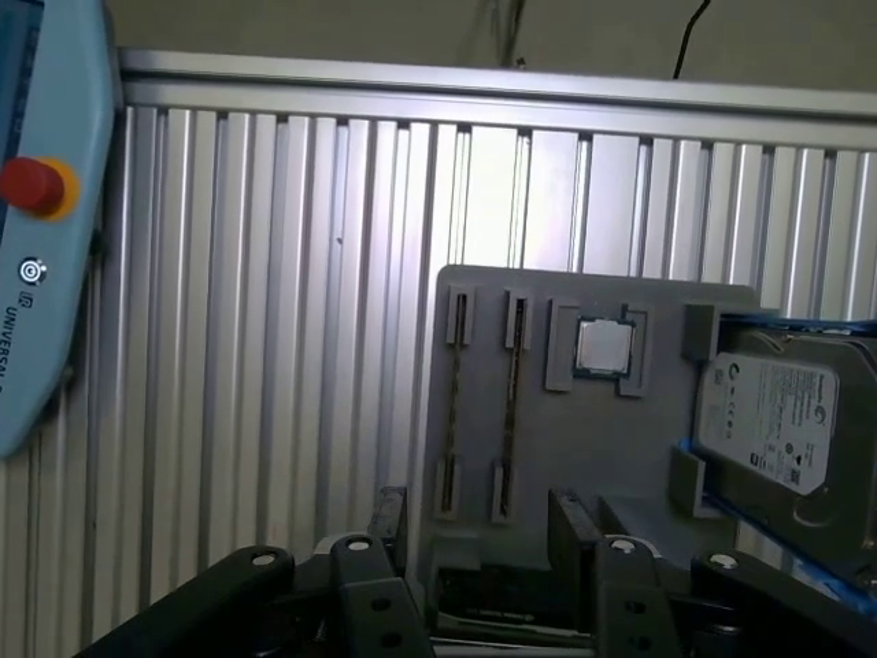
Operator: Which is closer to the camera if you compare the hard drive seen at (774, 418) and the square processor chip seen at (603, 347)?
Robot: the hard drive
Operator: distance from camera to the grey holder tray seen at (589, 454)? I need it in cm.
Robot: 35 centimeters
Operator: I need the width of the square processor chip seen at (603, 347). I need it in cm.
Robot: 3 centimeters
